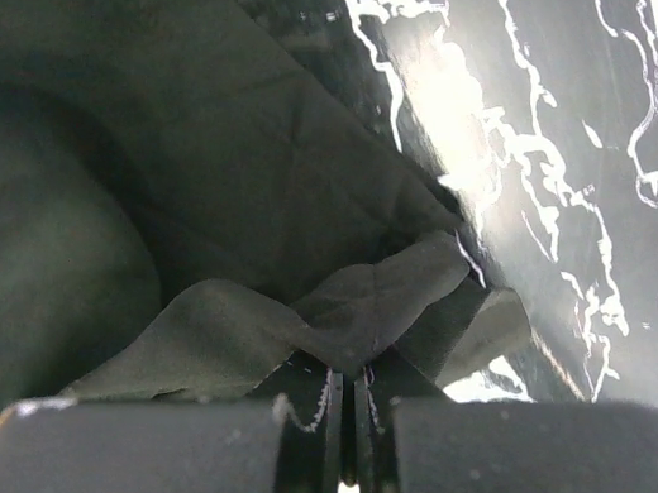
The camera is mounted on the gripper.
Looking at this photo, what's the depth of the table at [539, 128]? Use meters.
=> Roughly 0.206 meters
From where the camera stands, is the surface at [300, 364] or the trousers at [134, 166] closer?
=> The surface at [300, 364]
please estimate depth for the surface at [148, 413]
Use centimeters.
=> Roughly 3.4 centimeters
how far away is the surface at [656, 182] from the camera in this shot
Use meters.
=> Roughly 0.221 meters
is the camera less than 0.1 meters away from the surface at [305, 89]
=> Nope
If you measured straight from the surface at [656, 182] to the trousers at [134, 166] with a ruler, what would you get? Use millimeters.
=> Roughly 226 millimeters
